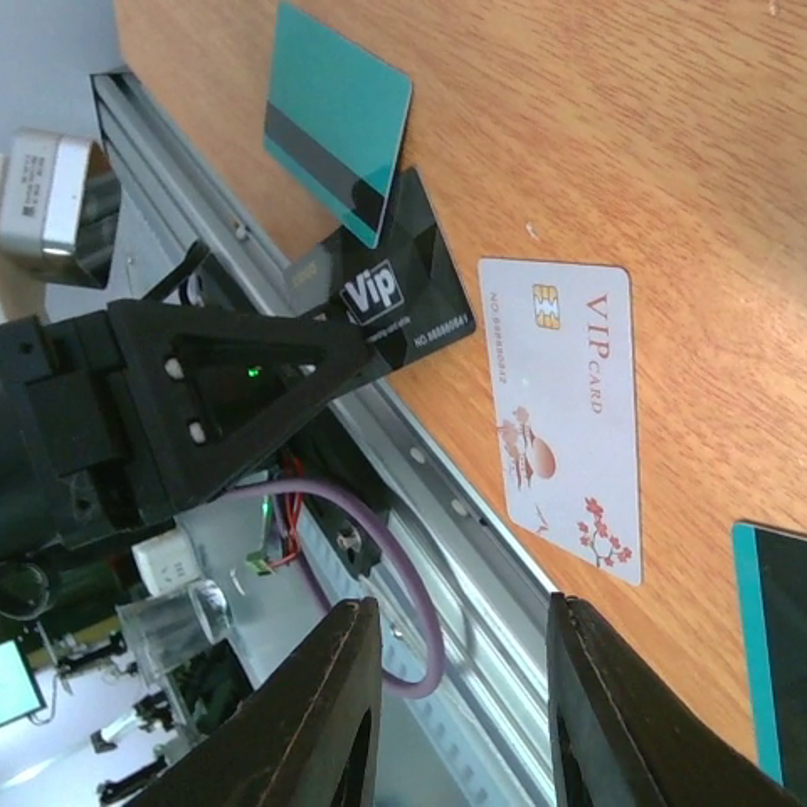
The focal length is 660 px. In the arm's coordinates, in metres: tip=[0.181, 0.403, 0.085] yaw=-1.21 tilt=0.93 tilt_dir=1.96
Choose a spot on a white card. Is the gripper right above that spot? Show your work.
White card: at (559, 318)
Spot straight below the gripper: (758, 464)
Gap right in the picture ≈ -0.059 m
Gap up in the picture ≈ 0.015 m
Picture right, in the arm's axes = (cos(yaw), sin(yaw)) = (cos(-1.21), sin(-1.21)) = (0.353, -0.936)
Picture up, in the arm's axes = (-sin(yaw), cos(yaw)) = (0.936, 0.353)
Move = gap right * picture right + gap up * picture up = -0.059 * (0.353, -0.936) + 0.015 * (0.936, 0.353) = (-0.007, 0.061) m
Goal = tip + move = (0.181, 0.403) + (-0.007, 0.061) = (0.174, 0.464) m
Distance to move = sqrt((-0.007)^2 + 0.061^2) = 0.061 m
Lined up (within 0.02 m)? 0.061 >= 0.02, so no
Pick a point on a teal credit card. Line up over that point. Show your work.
Teal credit card: at (338, 101)
Spot straight below the gripper: (758, 464)
Gap right in the picture ≈ -0.164 m
Gap up in the picture ≈ 0.062 m
Picture right, in the arm's axes = (cos(yaw), sin(yaw)) = (cos(-1.21), sin(-1.21)) = (0.353, -0.936)
Picture up, in the arm's axes = (-sin(yaw), cos(yaw)) = (0.936, 0.353)
Move = gap right * picture right + gap up * picture up = -0.164 * (0.353, -0.936) + 0.062 * (0.936, 0.353) = (0.000, 0.175) m
Goal = tip + move = (0.181, 0.403) + (0.000, 0.175) = (0.181, 0.578) m
Distance to move = sqrt(0.000^2 + 0.175^2) = 0.175 m
Already lined up (within 0.02 m)? 0.175 >= 0.02, so no
